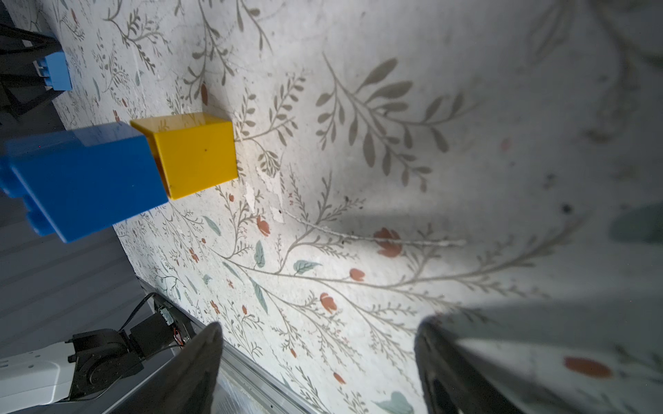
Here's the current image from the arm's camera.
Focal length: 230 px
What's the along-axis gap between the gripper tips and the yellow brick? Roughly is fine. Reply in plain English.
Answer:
Roughly 53 millimetres.
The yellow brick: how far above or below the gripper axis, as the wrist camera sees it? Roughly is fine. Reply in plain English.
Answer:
Should be 62 millimetres up.
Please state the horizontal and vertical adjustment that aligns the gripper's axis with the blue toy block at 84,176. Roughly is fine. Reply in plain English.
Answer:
Move the gripper 92 millimetres to the left and 57 millimetres up.
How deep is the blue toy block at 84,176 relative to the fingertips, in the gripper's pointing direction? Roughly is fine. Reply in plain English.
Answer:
Looks like 21 millimetres.
